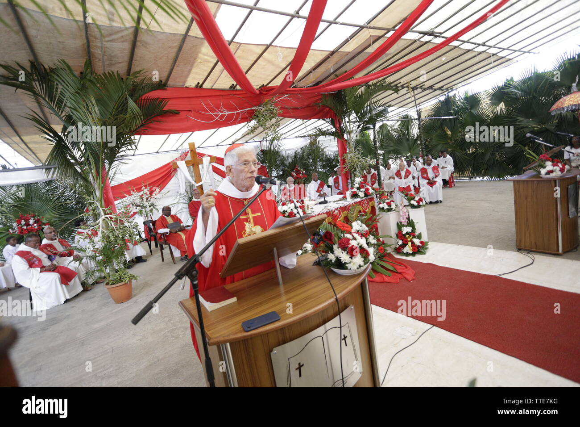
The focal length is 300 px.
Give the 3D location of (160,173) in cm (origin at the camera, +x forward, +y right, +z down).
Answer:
(1094, -478, -146)

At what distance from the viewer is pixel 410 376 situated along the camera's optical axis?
2.62 meters

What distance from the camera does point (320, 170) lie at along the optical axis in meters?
14.1

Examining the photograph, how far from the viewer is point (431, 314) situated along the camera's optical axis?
3.53 m

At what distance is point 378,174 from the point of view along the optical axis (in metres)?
7.75

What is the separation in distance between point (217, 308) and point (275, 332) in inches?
16.2

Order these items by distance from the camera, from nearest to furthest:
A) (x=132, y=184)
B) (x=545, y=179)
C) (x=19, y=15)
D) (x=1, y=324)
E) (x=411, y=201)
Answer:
(x=1, y=324), (x=19, y=15), (x=545, y=179), (x=411, y=201), (x=132, y=184)

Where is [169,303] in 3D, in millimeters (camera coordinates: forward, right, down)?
(5090, -2065, 1544)

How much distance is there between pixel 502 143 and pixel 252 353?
1407cm

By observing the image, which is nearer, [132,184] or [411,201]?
[411,201]

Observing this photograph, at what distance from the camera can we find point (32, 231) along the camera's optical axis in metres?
6.59

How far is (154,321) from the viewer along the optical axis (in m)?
4.46

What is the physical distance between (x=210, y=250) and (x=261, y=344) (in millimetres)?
1001

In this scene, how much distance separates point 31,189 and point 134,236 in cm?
445

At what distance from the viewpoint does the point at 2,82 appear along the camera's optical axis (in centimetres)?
394

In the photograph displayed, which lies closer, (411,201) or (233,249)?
(233,249)

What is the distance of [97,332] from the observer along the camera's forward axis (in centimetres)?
443

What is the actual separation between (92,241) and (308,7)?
5685mm

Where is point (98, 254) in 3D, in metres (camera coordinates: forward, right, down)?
(5.34, -3.44, 0.74)

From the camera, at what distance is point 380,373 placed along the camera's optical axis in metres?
2.70

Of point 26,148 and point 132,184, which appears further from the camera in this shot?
point 132,184

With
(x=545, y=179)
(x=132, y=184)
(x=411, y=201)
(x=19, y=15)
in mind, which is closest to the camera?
(x=19, y=15)

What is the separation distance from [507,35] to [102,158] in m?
12.9
